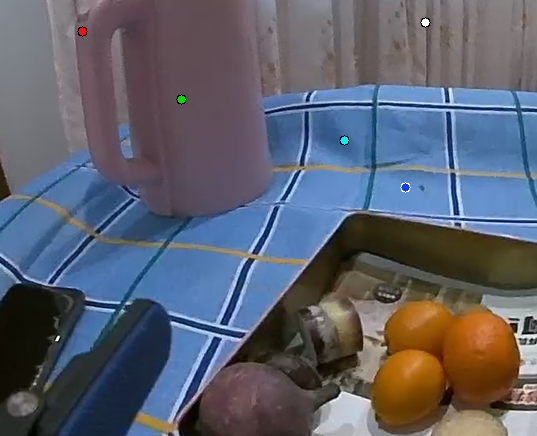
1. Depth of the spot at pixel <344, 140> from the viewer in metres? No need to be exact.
It's 0.48 metres away.
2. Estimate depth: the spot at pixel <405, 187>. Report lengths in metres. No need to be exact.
Estimated at 0.42 metres.
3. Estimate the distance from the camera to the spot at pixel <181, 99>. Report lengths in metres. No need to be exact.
The depth is 0.38 metres.
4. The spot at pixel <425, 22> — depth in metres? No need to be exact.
About 1.47 metres.
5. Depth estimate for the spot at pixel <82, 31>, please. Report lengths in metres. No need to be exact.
Somewhere near 0.31 metres.
